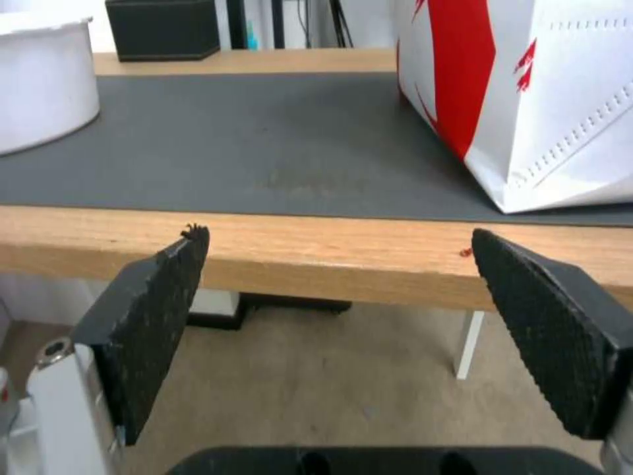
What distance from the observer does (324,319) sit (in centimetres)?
125.9

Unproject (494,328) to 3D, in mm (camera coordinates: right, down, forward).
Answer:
(668, 265, 1207)

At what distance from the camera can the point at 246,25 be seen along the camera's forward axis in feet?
3.23

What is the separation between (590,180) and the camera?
9.75 inches

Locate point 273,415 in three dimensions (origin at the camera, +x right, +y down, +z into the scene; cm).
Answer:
(-13.6, 41.6, 99.0)

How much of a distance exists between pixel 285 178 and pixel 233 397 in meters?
0.88

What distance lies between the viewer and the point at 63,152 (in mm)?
371

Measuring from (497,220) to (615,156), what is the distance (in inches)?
3.50

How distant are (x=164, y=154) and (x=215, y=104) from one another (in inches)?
5.80

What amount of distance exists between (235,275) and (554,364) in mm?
198

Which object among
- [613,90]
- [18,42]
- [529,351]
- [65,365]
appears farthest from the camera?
[18,42]

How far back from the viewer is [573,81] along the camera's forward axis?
221 mm

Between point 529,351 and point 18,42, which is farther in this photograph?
point 18,42

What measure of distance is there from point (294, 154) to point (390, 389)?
0.87 meters

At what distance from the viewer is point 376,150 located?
34.6cm

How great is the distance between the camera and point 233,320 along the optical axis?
1227mm

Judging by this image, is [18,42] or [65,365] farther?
[18,42]

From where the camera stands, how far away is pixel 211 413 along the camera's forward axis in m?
0.99

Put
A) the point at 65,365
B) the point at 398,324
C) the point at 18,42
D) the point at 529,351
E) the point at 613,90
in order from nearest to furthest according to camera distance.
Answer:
the point at 65,365 < the point at 529,351 < the point at 613,90 < the point at 18,42 < the point at 398,324

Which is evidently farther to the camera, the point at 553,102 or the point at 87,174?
the point at 87,174

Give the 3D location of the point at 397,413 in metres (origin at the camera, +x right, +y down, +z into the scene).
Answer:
(0.246, 0.413, 0.989)

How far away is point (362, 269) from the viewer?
228 mm

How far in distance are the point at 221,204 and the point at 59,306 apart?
137.7 cm
